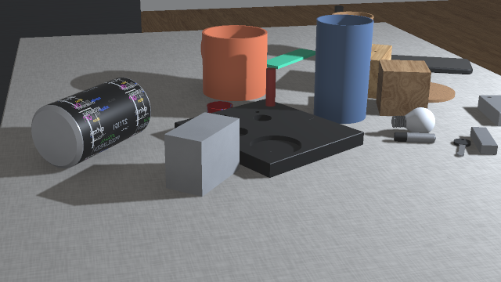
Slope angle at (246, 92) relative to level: 90 degrees
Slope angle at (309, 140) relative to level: 0 degrees
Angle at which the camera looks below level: 21 degrees
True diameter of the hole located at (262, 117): 2.2 cm
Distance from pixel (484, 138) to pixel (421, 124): 6.9 cm
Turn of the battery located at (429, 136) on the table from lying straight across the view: 5 degrees
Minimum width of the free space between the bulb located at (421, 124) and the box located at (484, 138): 4.1 cm
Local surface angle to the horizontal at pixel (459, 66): 2 degrees
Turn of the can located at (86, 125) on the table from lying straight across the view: 62 degrees
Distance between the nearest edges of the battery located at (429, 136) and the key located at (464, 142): 2.0 cm
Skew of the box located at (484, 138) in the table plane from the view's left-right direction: 85 degrees
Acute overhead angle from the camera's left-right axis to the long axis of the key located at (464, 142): 80 degrees
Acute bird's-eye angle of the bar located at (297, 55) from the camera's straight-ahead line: 35 degrees
